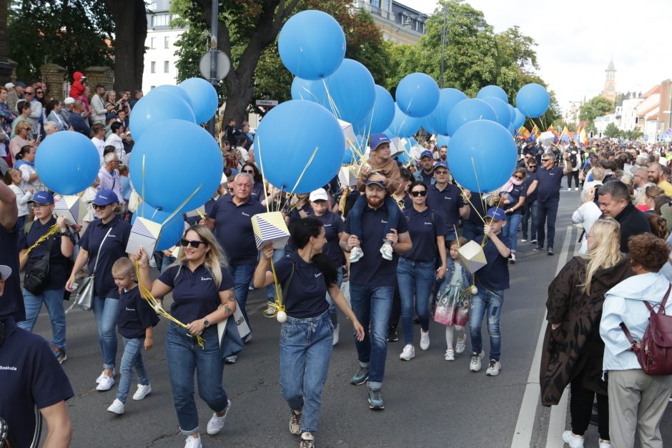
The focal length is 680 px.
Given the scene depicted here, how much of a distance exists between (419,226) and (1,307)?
4.19 m

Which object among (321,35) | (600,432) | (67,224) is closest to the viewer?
(600,432)

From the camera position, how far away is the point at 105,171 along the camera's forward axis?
1080cm

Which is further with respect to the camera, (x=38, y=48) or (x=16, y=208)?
(x=38, y=48)

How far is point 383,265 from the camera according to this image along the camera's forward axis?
19.1 feet

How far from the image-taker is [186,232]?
15.7 feet

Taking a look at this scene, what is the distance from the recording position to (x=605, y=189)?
19.0 feet

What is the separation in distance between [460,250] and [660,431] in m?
2.24

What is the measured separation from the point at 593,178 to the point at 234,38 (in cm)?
3218

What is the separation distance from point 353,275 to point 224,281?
1375 millimetres

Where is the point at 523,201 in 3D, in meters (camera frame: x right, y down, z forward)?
(3.49, -0.43, 12.73)

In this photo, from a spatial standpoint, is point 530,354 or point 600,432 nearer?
point 600,432

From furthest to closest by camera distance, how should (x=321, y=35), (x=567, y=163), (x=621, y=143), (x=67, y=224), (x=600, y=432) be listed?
(x=621, y=143)
(x=567, y=163)
(x=321, y=35)
(x=67, y=224)
(x=600, y=432)

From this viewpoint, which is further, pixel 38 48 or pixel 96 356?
pixel 38 48

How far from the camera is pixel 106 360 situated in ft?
19.7

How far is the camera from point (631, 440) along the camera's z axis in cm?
438

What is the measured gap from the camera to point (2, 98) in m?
13.3

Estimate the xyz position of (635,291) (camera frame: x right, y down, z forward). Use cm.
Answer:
(187, 43, 429)

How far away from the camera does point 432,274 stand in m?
7.09

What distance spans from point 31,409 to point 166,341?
6.85ft

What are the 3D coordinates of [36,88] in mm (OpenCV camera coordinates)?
(-6408, -2909, 14656)

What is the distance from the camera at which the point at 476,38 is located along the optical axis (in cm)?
5203

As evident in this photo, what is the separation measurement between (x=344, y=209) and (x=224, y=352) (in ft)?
8.04
